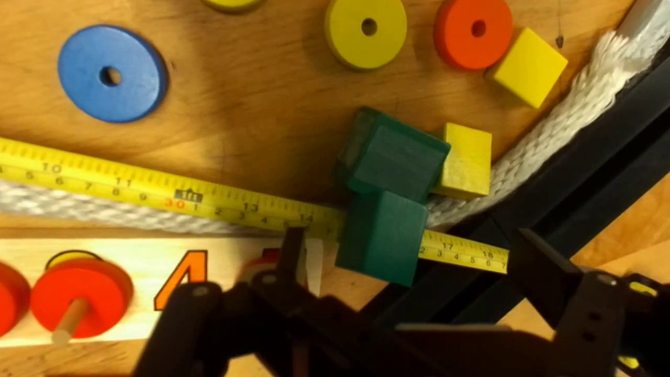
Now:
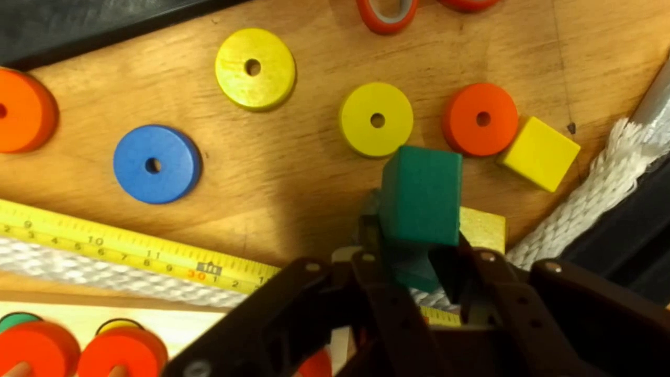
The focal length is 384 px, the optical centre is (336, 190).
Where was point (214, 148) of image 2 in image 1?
[181, 57]
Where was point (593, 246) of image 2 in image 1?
[568, 161]
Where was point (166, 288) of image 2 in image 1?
[139, 216]
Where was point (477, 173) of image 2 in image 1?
[466, 88]
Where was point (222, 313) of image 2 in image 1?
[202, 239]
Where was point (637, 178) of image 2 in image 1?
[616, 94]
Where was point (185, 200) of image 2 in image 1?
[151, 119]
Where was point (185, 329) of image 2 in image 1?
[164, 258]
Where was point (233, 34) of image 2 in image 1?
out of view
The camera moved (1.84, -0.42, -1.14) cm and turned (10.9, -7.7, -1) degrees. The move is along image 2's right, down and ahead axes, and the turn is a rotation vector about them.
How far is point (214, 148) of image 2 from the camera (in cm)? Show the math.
Match in image 1: (181, 57)
Lens distortion: small
With the camera's turn undone = (181, 57) rotated by (-10.9, 7.7, 1) degrees = (245, 136)
Disparity in x = 245 - 214 = 31 px
Pixels from centre = 245 - 336 = -91 px
Depth = (focal length × move right - pixels from centre × move ahead) / disparity = (384 × 1.84 - (-91) × (-1.14)) / 31 = (706.56 - 103.74) / 31 = 602.82 / 31 = 19.4 cm
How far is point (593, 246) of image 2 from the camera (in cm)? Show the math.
Match in image 1: (568, 161)
Lens distortion: small
With the camera's turn undone = (568, 161) rotated by (-10.9, 7.7, 1) degrees = (647, 240)
Disparity in x = 647 - 593 = 54 px
Pixels from centre = 647 - 336 = 311 px
Depth = (focal length × move right - pixels from centre × move ahead) / disparity = (384 × 1.84 - 311 × (-1.14)) / 54 = (706.56 - (-354.54)) / 54 = 1061.1 / 54 = 19.6 cm
